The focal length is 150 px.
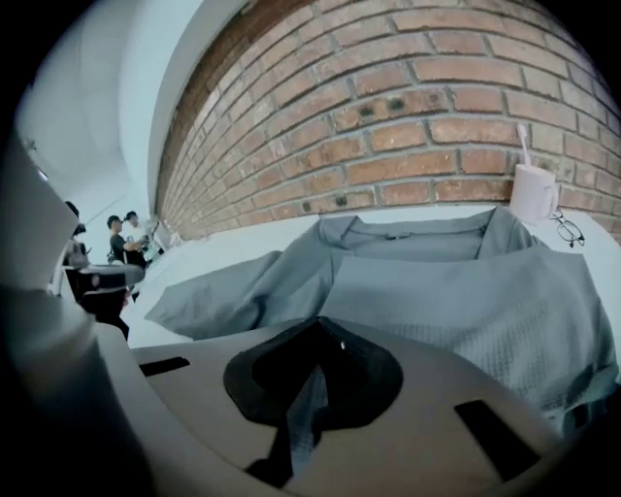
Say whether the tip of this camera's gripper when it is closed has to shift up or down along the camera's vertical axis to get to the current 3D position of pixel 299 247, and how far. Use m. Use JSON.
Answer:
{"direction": "up", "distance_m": 0.054}

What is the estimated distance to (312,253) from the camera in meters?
0.237

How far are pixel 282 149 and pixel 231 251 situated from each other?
34.3 cm

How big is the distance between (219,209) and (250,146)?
423 mm

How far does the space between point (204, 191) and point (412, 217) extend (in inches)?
35.75

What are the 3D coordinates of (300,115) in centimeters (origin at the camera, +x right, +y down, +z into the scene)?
(-4.2, -31.0, 27.1)

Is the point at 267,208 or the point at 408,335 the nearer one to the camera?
the point at 408,335

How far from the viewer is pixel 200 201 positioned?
0.710m

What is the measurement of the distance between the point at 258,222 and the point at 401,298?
1.857 ft

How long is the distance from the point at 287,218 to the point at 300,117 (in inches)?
11.84

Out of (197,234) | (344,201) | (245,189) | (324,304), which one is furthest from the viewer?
(197,234)

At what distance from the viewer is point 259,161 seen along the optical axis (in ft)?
1.302

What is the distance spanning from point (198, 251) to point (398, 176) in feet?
2.840

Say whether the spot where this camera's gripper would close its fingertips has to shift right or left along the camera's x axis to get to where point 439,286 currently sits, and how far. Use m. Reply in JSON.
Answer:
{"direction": "right", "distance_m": 0.141}

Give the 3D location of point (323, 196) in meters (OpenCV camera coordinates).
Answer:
(0.015, -0.138, 0.380)

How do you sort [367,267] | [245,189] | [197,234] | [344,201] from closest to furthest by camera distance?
[367,267]
[344,201]
[245,189]
[197,234]

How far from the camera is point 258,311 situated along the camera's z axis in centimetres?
17.9

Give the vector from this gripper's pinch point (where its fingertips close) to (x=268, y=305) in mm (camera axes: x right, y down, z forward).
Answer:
(-62, 26, 82)

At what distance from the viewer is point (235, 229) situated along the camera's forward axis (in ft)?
2.204

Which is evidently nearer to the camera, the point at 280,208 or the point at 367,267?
the point at 367,267

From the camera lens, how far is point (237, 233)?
0.593 m

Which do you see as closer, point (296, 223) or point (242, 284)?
point (242, 284)

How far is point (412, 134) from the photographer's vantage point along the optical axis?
20.9 centimetres

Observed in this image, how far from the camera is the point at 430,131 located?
0.189 m

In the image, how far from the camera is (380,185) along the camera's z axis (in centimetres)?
30.0

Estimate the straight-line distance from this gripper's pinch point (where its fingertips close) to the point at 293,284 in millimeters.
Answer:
107

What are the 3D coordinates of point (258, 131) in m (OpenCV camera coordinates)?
(-0.169, -0.330, 0.334)
